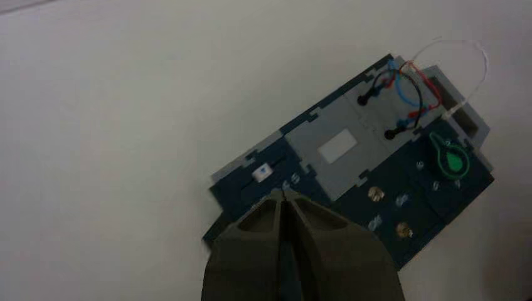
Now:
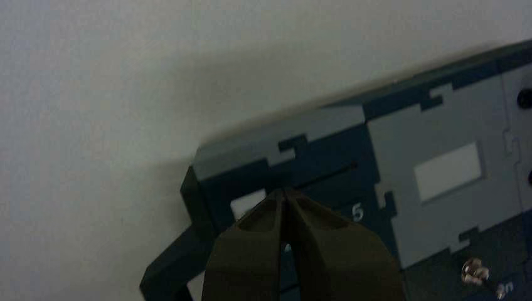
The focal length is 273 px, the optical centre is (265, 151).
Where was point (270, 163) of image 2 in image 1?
[244, 167]
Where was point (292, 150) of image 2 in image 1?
[252, 158]
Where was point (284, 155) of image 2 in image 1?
[249, 161]
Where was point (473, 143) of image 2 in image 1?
[345, 129]
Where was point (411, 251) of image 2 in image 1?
[334, 191]
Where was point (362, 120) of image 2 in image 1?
[281, 135]
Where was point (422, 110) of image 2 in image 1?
[309, 122]
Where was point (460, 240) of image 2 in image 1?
[361, 178]
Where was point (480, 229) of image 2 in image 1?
[370, 170]
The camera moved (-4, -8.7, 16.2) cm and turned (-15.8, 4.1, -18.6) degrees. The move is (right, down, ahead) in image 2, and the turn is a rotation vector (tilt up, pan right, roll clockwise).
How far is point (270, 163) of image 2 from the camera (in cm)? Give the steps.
Match in image 1: (244, 167)
Lens distortion: small
Corrected for the turn = (244, 167) rotated by (15.8, -4.1, 18.6) degrees = (232, 81)
Parallax in y = 81 - 163 = -82 px
Pixels from centre = 81 - 151 = -70 px
Depth = (focal length * move down - pixels from centre * move ahead) / parallax = (273 * (-8.7) - (-70) * 16.2) / (-82) = (-2375.1 - (-1134)) / (-82) = -1241.1 / (-82) = 15.1 cm
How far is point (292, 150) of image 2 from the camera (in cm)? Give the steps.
Match in image 1: (252, 158)
Lens distortion: small
Corrected for the turn = (252, 158) rotated by (15.8, -4.1, 18.6) degrees = (243, 74)
Parallax in y = 74 - 150 = -76 px
Pixels from centre = 74 - 151 = -77 px
Depth = (focal length * move down - pixels from centre * move ahead) / parallax = (273 * (-8.7) - (-77) * 16.2) / (-76) = (-2375.1 - (-1247.4)) / (-76) = -1127.7 / (-76) = 14.8 cm
